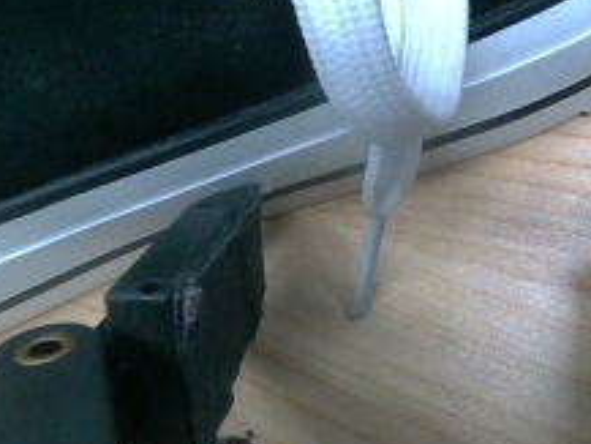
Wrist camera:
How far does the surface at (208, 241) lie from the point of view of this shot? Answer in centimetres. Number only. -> 7.4
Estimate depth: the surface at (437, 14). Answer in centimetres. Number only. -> 7.8
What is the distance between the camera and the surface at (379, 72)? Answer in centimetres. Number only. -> 6.7
